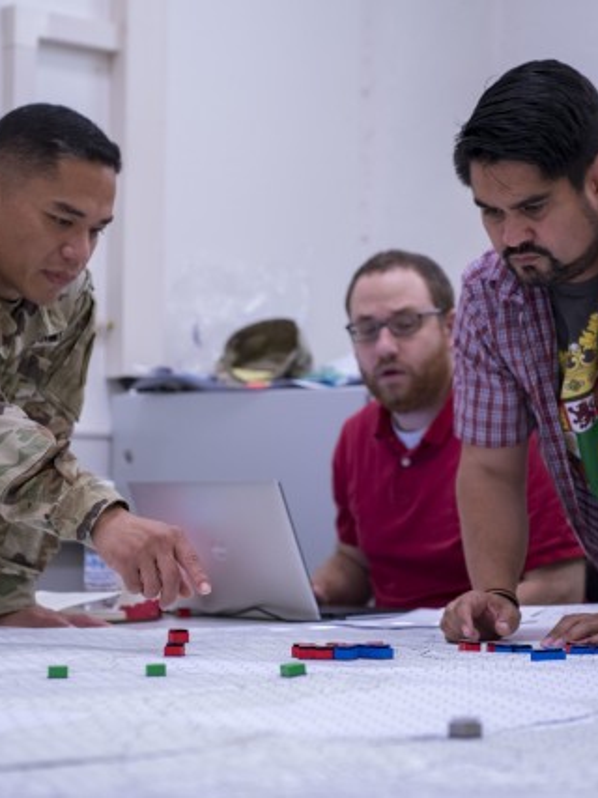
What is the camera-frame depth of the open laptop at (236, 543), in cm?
238.5
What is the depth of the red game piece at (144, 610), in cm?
248.6
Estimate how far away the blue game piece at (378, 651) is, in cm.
162.8
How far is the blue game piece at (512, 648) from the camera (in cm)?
173.7
